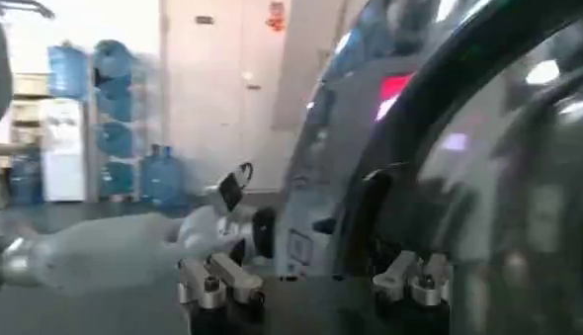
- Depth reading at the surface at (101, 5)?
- The distance between the lens and the surface at (101, 5) is 2.66 m.
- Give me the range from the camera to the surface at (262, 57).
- From where the picture was taken, the surface at (262, 57) is about 3.07 m away.
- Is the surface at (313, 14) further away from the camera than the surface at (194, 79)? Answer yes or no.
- no
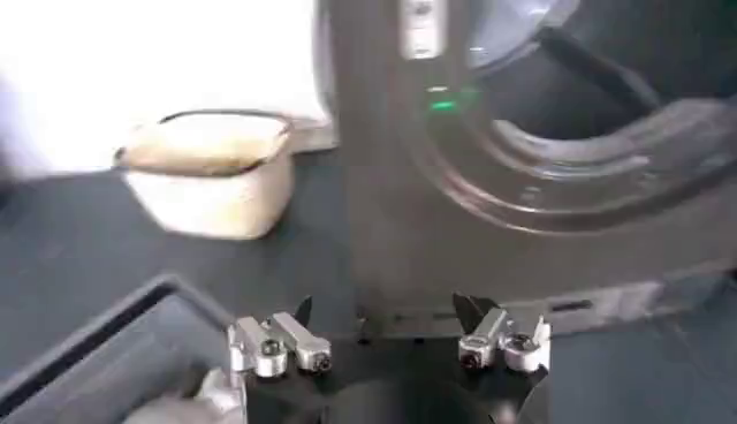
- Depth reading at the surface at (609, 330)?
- The distance between the lens and the surface at (609, 330) is 0.50 m.
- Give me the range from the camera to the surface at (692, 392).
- From where the picture was taken, the surface at (692, 392) is about 0.43 m away.
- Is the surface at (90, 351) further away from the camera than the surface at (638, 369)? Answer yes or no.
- yes
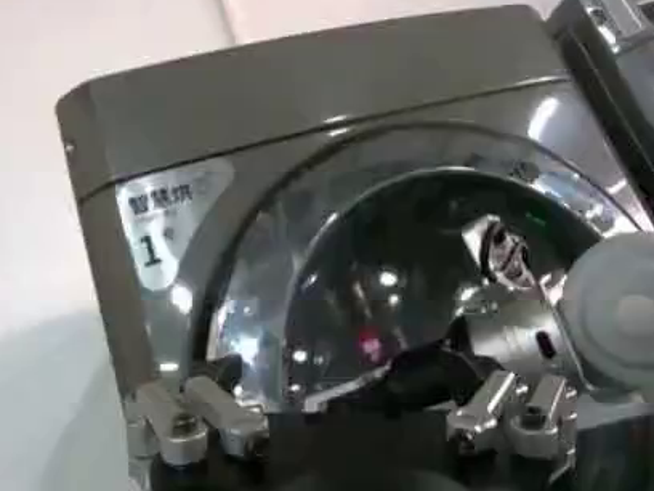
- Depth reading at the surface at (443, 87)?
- The distance between the lens and the surface at (443, 87) is 0.68 m.
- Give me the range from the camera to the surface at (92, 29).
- From where the picture was taken, the surface at (92, 29) is about 1.46 m away.
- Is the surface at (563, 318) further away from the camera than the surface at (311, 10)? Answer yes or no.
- no
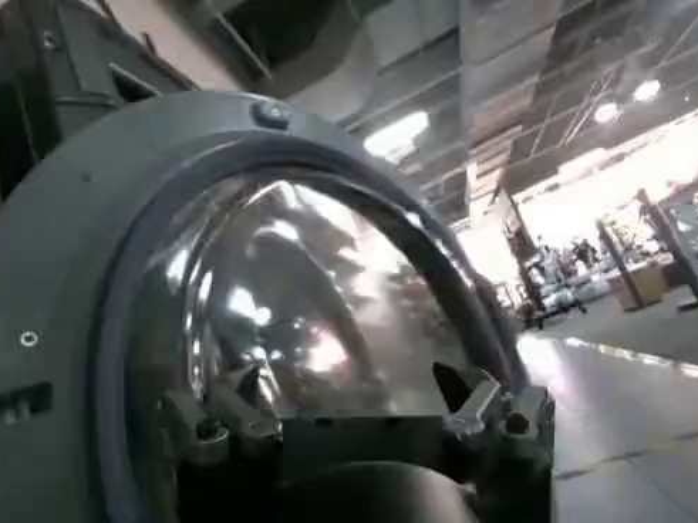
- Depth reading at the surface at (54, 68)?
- The distance between the lens and the surface at (54, 68) is 0.41 m.
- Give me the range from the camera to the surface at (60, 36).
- From where the picture was taken, the surface at (60, 36) is about 0.43 m away.
